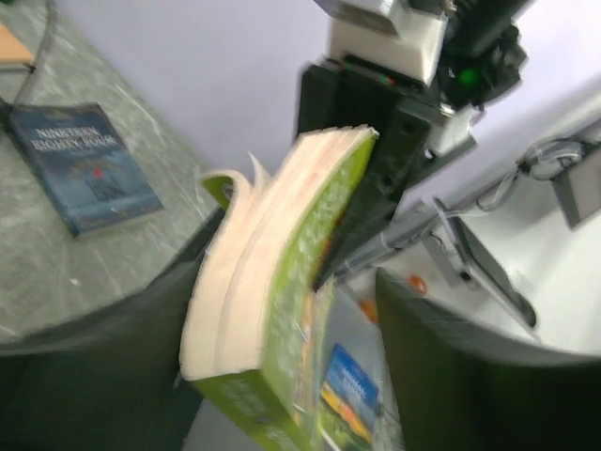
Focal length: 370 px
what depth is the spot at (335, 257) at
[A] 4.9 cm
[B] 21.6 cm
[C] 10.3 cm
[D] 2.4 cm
[B]
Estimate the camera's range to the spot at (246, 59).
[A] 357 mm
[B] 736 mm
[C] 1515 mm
[B]
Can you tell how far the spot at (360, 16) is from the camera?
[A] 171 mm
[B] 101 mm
[A]
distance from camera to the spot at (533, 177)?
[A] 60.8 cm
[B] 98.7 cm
[A]
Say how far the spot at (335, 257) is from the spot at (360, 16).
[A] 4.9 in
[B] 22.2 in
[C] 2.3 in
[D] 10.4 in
[A]
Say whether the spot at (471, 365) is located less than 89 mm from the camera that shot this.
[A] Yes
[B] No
[A]
